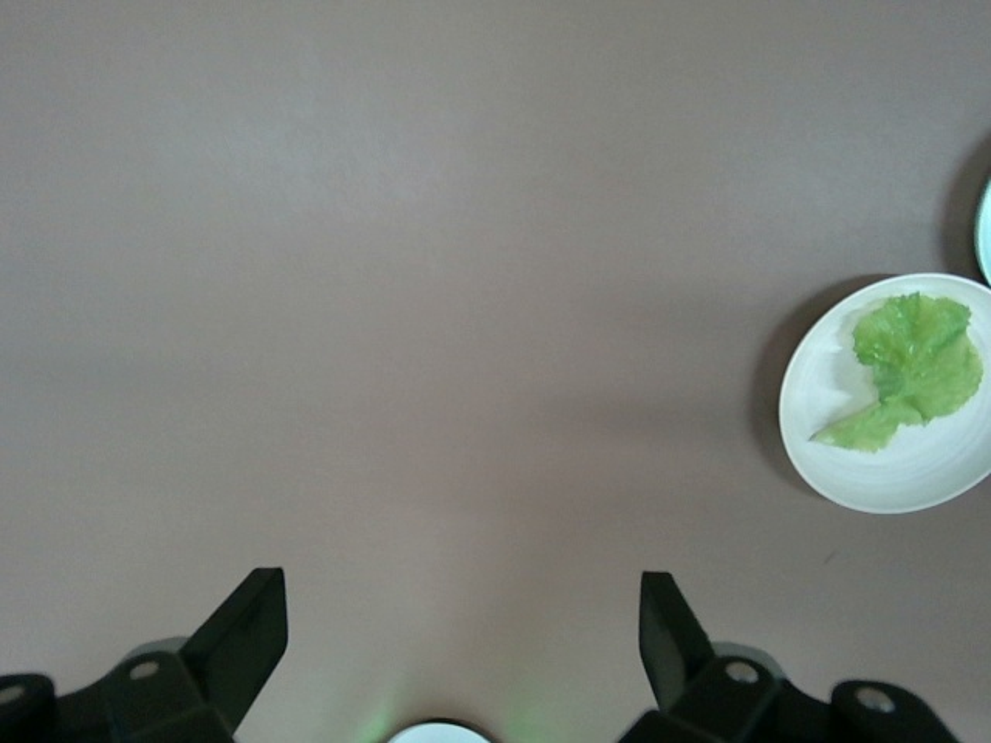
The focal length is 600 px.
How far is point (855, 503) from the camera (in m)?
0.569
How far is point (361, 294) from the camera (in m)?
0.559
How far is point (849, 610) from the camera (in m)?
0.624
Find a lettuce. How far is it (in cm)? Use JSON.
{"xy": [920, 355], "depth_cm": 53.8}
